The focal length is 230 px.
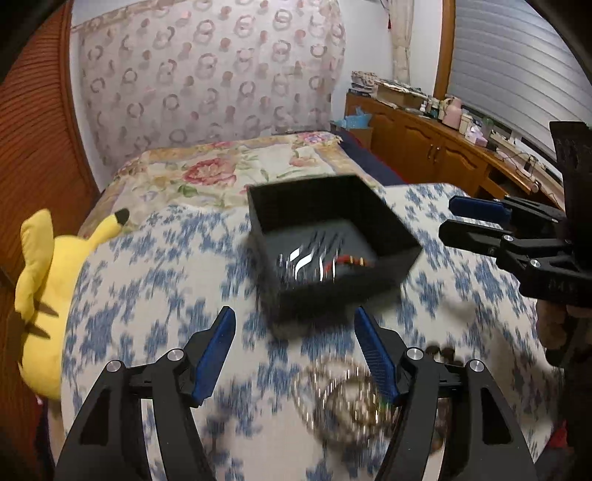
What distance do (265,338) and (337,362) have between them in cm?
6.1

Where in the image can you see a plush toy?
(48, 296)

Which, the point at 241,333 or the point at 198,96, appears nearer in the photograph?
the point at 241,333

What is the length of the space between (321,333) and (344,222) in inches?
5.75

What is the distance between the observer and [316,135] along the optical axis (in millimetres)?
1283

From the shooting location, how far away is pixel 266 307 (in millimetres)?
194

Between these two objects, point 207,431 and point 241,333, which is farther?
point 241,333

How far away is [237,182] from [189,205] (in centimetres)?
24.2

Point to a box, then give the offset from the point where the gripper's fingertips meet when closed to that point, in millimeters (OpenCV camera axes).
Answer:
(335, 244), offset (44, -43, 119)

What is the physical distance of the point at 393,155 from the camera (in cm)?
154.9

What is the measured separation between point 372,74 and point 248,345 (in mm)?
2500

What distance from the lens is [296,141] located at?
1.21 metres

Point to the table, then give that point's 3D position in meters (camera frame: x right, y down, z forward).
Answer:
(155, 296), at (-0.138, 0.044, 0.192)

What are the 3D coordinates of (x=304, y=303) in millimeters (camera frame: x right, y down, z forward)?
(7, 39, 167)

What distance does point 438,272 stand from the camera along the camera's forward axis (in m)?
0.23

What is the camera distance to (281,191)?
0.767 ft

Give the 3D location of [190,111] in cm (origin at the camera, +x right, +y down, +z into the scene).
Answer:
(-86.6, -115.7, 147.3)

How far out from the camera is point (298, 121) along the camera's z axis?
186.7cm

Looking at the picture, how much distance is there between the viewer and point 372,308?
0.642 ft

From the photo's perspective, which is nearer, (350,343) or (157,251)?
(350,343)
